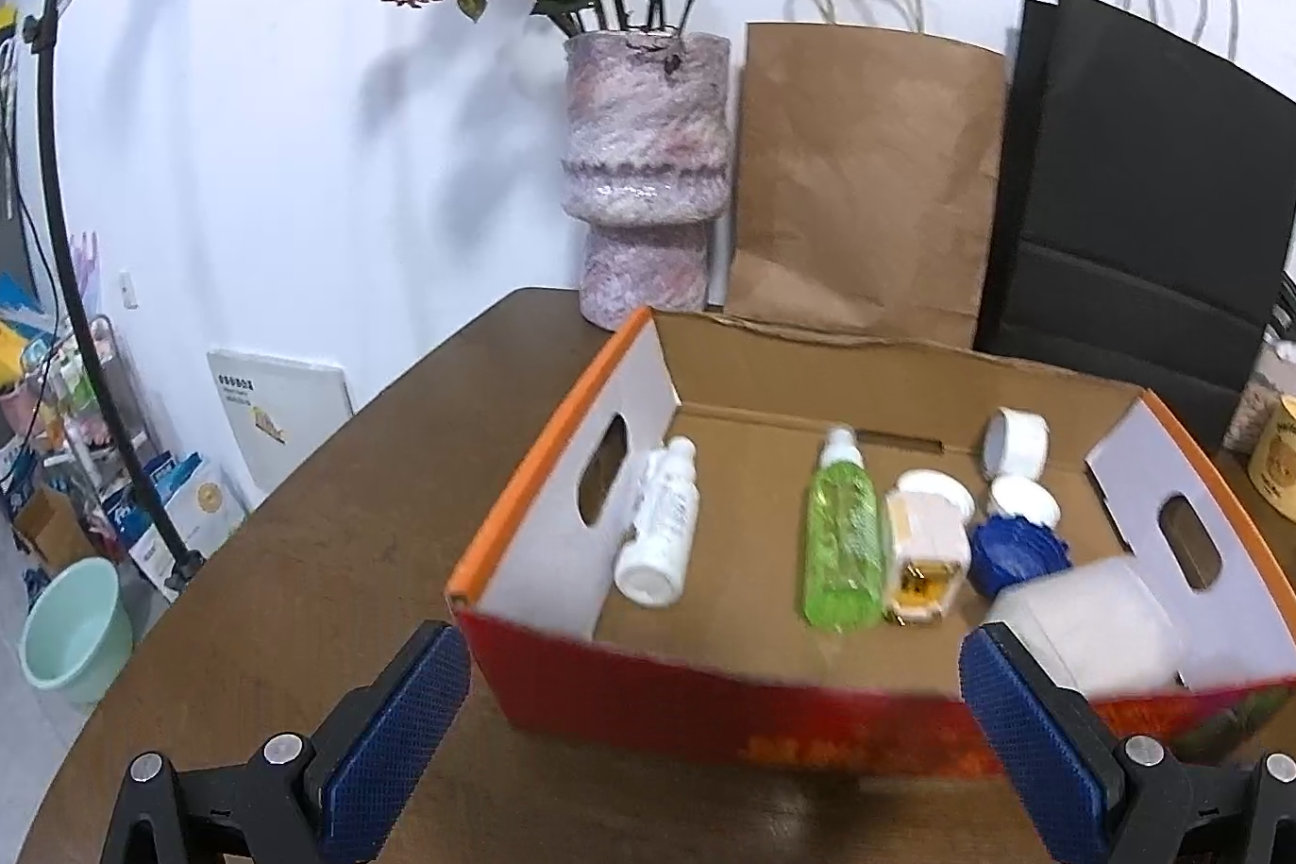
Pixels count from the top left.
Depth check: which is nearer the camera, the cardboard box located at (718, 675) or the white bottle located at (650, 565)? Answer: The cardboard box
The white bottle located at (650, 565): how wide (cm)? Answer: 2.5 centimetres
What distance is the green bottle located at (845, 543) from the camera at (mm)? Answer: 232 millimetres
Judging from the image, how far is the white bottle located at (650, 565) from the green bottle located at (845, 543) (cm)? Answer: 7.9 centimetres
